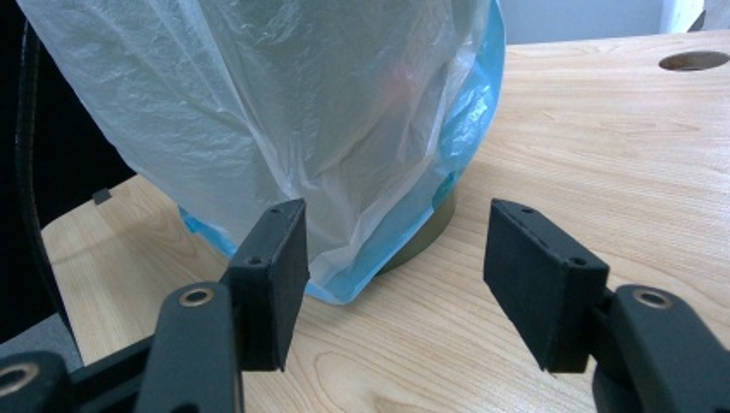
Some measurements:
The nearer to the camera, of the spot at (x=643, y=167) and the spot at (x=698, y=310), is the spot at (x=698, y=310).
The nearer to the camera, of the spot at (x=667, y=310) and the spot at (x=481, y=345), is the spot at (x=667, y=310).
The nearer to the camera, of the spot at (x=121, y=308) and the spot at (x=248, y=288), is the spot at (x=248, y=288).
